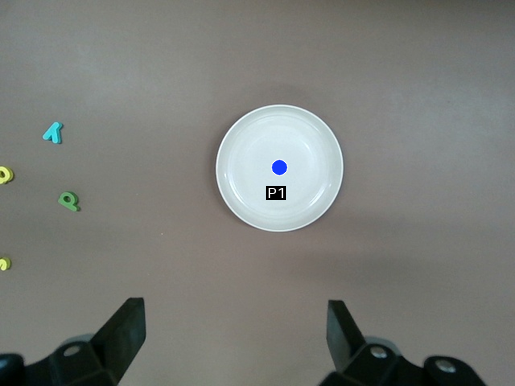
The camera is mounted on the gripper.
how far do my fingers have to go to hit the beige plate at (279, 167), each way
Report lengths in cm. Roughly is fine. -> right 5; up 6; forward 35
